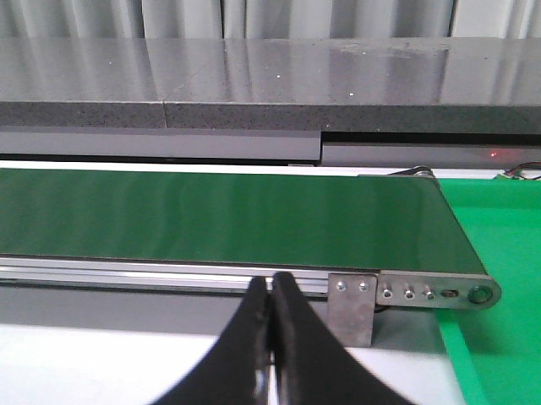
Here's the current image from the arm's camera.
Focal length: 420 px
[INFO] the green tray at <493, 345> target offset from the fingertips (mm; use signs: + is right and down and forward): [164, 147, 157]
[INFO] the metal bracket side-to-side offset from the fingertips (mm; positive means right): 56
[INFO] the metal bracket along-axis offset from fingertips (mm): 155
